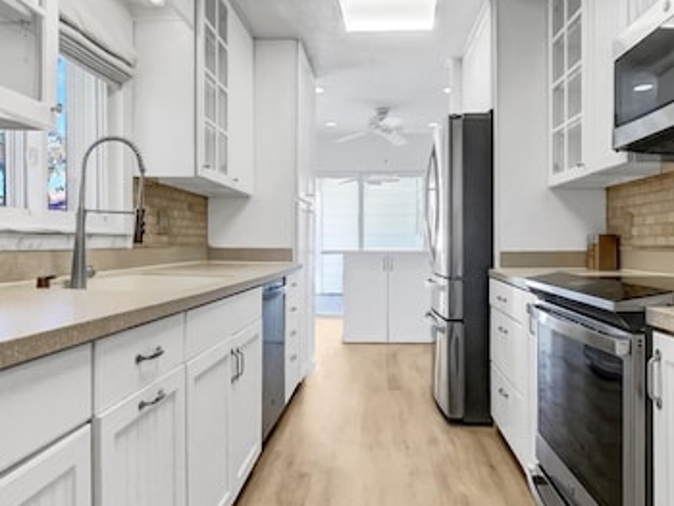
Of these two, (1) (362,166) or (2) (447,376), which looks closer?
(2) (447,376)

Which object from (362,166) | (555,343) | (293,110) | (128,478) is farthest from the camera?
(362,166)

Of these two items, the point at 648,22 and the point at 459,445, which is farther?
the point at 459,445

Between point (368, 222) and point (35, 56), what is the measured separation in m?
7.37

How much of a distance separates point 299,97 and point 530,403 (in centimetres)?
289

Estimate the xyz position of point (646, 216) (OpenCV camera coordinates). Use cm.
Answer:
(155, -18, 280)

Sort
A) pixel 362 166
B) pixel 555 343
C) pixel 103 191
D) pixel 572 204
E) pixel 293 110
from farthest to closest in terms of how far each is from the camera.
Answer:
1. pixel 362 166
2. pixel 293 110
3. pixel 572 204
4. pixel 103 191
5. pixel 555 343

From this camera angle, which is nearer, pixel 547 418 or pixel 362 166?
pixel 547 418

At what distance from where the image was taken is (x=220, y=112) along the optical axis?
137 inches

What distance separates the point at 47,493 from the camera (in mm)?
974

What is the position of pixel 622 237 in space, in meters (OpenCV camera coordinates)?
(1.56, -0.08, 3.06)

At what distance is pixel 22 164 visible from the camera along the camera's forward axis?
2133mm

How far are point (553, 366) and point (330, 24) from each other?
297 cm

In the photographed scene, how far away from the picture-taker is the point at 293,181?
4.19 meters

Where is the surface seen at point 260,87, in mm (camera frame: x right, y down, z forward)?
(-541, -1203, 4291)

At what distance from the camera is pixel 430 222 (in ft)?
12.6

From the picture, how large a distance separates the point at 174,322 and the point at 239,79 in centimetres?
270

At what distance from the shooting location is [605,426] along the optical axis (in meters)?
1.47

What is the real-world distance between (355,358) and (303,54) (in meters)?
2.71

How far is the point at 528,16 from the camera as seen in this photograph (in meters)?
3.42

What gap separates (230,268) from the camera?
11.1 ft

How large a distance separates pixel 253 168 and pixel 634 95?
272 cm

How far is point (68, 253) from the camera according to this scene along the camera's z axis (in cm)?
227
